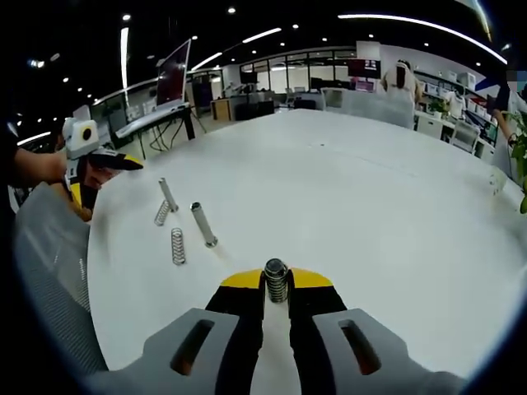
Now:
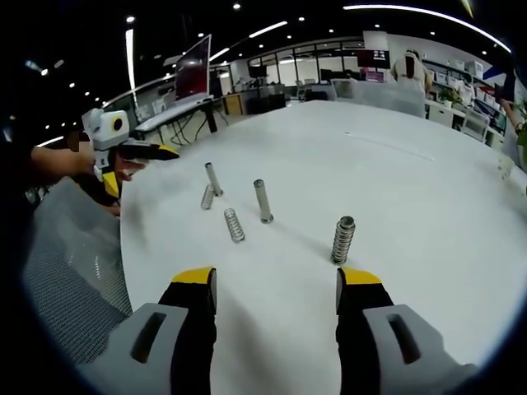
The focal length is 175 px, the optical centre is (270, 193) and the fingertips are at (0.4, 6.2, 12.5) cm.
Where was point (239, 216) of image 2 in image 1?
[185, 236]
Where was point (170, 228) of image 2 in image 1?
[126, 242]
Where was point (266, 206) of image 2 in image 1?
[207, 229]
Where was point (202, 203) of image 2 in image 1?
[156, 219]
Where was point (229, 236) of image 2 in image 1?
[171, 257]
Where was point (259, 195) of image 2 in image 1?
[198, 219]
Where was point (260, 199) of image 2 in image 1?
[200, 223]
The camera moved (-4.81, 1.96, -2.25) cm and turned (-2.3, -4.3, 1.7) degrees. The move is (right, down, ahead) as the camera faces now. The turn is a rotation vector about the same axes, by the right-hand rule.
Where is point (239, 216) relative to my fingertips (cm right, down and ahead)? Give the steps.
In image 1: (185, 236)
Lens distortion: too large to triangulate
Depth: about 23.9 cm
Right of the camera = (x - centre x) * depth / focal length = (239 - 270) * 23.9 / 175 = -4.2 cm
Down from the camera = (y - centre y) * depth / focal length = (216 - 193) * 23.9 / 175 = 3.1 cm
From the fingertips = (right, down, depth) - fingertips = (-4.2, 3.1, 23.9) - (0.4, 6.2, 12.5) = (-4.6, -3.1, 11.4) cm
Is that point where the fingertips would close? no
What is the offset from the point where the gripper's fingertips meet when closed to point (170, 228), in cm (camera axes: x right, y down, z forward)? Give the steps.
In image 1: (126, 242)
Lens distortion: too large to triangulate
Depth: about 23.7 cm
Right of the camera: about -15.7 cm
Down from the camera: about 5.4 cm
From the fingertips = (right, down, depth) - fingertips = (-15.7, 5.4, 23.7) - (0.4, 6.2, 12.5) = (-16.1, -0.8, 11.2) cm
Is that point where the fingertips would close? no
